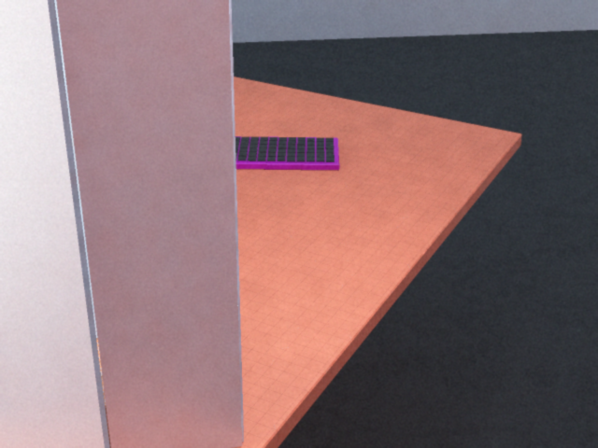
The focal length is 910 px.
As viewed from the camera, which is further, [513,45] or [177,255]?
[513,45]

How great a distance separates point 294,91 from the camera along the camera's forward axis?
213.1 cm

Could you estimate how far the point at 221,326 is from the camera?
1002 millimetres

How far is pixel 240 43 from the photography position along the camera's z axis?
14.825 feet

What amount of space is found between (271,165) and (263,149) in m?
0.06

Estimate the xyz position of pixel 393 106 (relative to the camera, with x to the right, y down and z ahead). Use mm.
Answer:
(394, -488, 3794)

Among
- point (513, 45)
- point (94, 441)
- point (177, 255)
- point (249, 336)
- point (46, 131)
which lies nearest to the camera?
point (46, 131)

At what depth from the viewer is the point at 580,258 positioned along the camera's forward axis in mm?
2737

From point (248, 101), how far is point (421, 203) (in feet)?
1.96

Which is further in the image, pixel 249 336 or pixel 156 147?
pixel 249 336

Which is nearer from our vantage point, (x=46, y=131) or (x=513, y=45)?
(x=46, y=131)

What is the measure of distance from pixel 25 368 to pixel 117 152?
0.29m

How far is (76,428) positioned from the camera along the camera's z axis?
1029 mm

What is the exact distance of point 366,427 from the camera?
2.08 meters

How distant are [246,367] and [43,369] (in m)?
0.31

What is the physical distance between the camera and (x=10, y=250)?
3.034ft

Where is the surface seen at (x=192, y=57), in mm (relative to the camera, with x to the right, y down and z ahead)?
(-100, -155, 849)

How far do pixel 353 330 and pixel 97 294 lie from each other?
0.46 metres

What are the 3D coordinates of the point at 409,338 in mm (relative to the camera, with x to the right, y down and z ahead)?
(288, 298, 2376)

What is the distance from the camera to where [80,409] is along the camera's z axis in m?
1.01

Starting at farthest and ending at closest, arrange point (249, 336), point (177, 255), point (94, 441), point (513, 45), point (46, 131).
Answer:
1. point (513, 45)
2. point (249, 336)
3. point (94, 441)
4. point (177, 255)
5. point (46, 131)

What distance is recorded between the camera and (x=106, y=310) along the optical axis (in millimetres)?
956

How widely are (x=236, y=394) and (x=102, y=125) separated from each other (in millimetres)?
367
